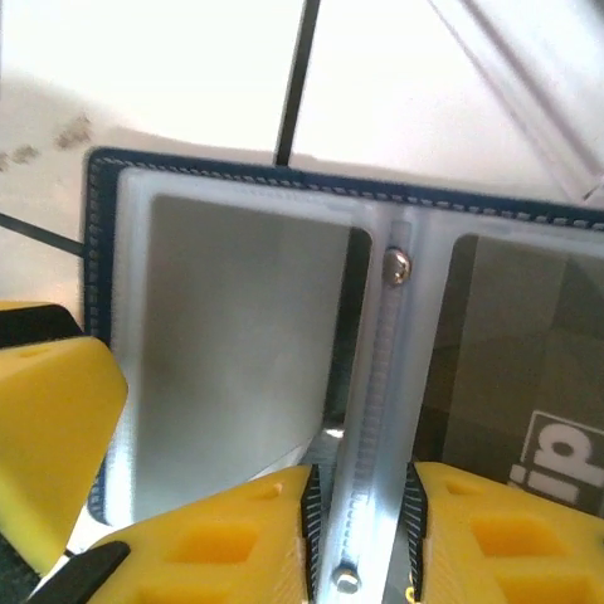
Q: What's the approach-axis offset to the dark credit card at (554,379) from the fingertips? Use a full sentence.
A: The approach depth from the fingertips to the dark credit card at (554,379) is about 0.6 centimetres.
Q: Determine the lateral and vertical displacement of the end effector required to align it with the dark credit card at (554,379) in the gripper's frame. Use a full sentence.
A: The sideways and vertical offset from the gripper's axis to the dark credit card at (554,379) is 3.4 centimetres right and 2.1 centimetres up.
